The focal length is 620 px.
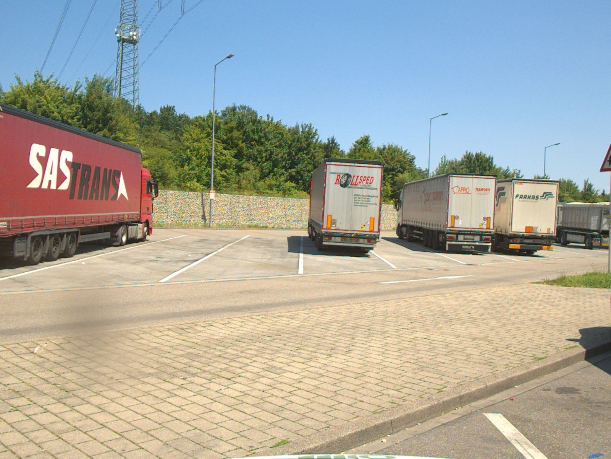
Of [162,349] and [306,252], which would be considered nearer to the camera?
[162,349]

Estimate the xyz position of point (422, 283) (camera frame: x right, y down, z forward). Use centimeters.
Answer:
(302, 133, 1592)

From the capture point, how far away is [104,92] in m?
47.3

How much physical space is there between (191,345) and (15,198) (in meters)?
11.2

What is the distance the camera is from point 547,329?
343 inches

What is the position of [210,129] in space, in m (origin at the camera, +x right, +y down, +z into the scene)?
(-8.47, -8.47, 55.08)

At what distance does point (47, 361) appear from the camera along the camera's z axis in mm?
5984

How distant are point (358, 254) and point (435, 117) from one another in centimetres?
4431

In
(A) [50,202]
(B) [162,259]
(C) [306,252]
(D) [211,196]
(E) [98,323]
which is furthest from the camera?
(D) [211,196]

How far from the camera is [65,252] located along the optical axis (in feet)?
65.4

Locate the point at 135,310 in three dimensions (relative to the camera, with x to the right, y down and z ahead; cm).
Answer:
(-282, 127, 1029)

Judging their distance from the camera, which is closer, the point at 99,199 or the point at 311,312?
the point at 311,312

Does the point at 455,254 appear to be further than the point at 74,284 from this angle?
Yes

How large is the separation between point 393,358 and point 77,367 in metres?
3.20

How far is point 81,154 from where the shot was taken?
2056 cm

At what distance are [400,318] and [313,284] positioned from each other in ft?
20.5

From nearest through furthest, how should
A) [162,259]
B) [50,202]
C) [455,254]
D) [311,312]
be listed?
[311,312], [50,202], [162,259], [455,254]

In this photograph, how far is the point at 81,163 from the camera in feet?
67.4

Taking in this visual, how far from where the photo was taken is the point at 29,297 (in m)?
12.0

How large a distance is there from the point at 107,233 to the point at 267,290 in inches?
479

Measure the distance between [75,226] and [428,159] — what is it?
175 feet

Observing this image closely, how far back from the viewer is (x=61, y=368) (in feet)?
19.0

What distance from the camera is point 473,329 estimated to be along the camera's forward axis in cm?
866
